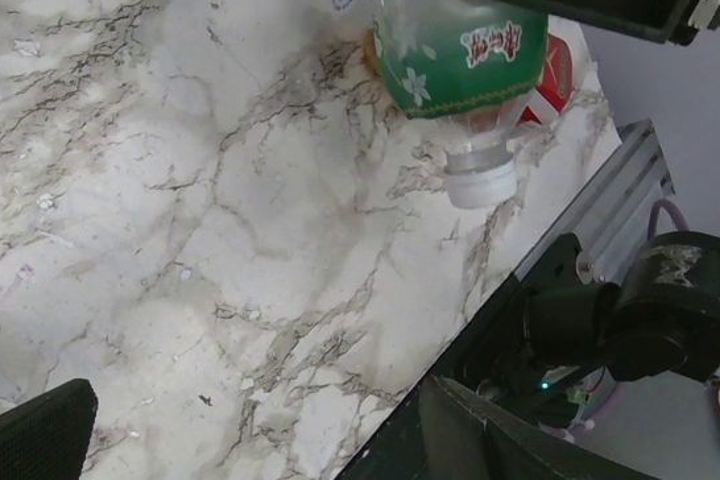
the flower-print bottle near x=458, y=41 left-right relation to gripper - Right.
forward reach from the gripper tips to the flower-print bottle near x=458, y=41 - 131 millimeters.
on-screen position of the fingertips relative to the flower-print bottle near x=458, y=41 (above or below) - Below.
